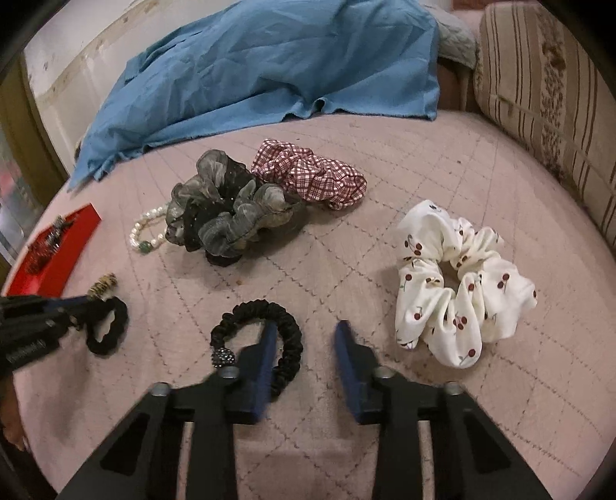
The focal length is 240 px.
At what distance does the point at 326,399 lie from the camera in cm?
10.2

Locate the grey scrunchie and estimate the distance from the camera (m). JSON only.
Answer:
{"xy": [227, 207], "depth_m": 0.151}

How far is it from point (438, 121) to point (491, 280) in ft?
1.252

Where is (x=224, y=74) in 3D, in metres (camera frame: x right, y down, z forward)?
(-0.157, -0.377, 0.335)

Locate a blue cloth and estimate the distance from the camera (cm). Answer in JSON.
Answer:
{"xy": [250, 73], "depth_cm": 33.4}

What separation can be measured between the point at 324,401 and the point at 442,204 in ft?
0.593

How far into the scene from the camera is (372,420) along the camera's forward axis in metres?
0.063

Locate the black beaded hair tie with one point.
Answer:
(261, 327)

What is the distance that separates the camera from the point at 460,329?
0.267 ft

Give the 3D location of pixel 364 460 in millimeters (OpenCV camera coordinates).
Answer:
(28, 90, 78)

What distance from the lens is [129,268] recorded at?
185 mm

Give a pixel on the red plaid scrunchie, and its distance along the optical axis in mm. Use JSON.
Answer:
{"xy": [308, 175], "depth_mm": 156}

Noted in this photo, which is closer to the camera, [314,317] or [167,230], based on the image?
[314,317]

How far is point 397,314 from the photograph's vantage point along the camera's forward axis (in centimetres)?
11.1

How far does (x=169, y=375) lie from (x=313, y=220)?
0.154 metres

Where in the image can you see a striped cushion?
(546, 77)

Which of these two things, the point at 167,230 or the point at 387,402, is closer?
the point at 387,402

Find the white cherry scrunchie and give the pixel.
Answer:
(457, 280)

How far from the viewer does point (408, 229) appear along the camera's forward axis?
0.375ft

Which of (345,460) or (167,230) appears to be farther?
(167,230)

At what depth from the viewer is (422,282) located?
10.4 cm

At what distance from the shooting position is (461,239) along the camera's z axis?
105 millimetres

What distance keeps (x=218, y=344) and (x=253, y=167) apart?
143 millimetres
